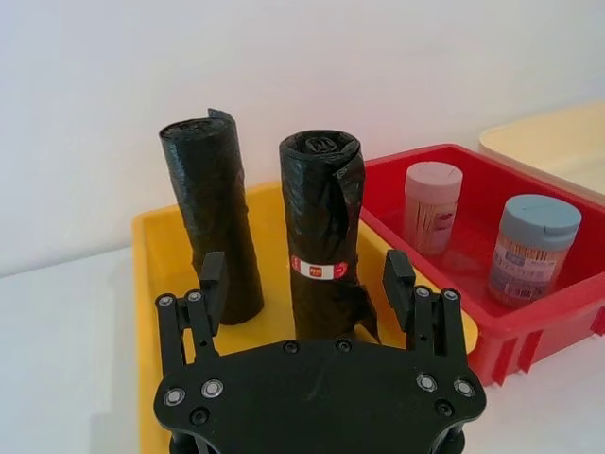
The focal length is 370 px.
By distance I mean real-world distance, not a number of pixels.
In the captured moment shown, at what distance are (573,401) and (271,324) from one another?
225 millimetres

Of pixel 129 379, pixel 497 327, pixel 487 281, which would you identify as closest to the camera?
pixel 497 327

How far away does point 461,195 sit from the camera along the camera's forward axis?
469mm

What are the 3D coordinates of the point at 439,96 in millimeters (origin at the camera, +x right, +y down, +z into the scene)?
(182, -176, 491)

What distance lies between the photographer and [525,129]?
20.52 inches

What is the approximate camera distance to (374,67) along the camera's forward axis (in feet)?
1.421

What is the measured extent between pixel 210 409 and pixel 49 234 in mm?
364

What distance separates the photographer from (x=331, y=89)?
1.383 ft

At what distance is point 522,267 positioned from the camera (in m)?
0.304

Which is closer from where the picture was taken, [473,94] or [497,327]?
[497,327]

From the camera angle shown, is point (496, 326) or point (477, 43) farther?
point (477, 43)

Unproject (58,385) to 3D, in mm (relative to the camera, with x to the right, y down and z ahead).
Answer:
(-182, 117, 276)

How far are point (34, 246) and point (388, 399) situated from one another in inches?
15.96

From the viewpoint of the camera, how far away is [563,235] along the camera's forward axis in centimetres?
28.1

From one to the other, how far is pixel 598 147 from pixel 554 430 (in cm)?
52.7

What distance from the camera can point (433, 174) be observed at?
14.74 inches

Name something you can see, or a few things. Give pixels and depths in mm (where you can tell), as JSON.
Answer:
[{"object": "garbage bag", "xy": [321, 218], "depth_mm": 214}, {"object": "yellow bin", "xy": [146, 285]}]

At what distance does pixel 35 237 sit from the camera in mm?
374
